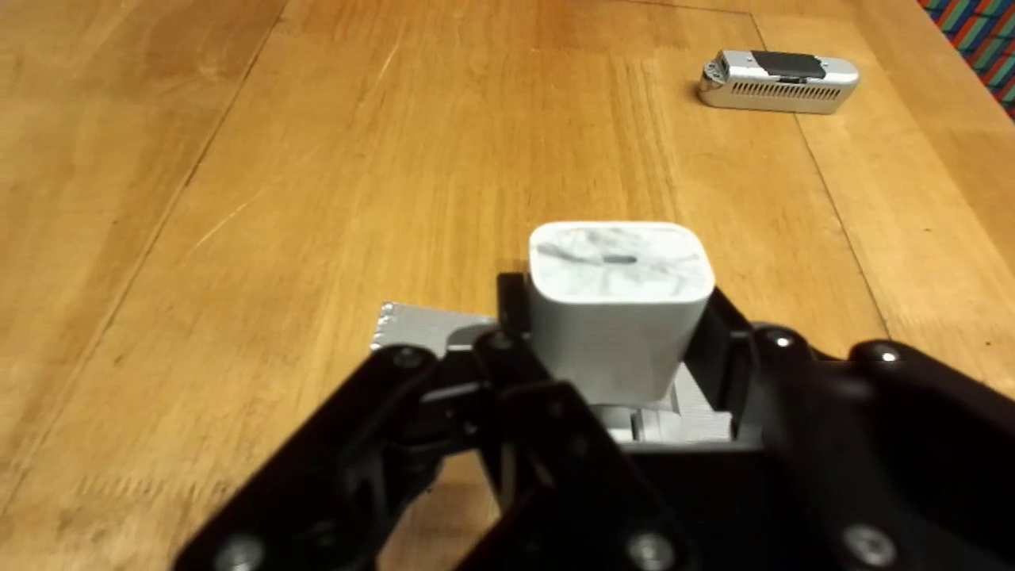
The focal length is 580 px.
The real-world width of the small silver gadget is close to 31 mm.
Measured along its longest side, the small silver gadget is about 88 mm.
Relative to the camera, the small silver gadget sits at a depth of 323 mm.
